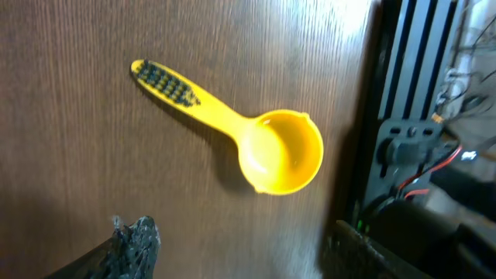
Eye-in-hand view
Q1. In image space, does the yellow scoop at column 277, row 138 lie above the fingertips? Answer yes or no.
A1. Yes.

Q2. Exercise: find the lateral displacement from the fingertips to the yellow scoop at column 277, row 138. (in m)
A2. Should be 0.027 meters right.

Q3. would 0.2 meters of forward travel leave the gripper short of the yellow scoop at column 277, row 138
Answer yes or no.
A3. no

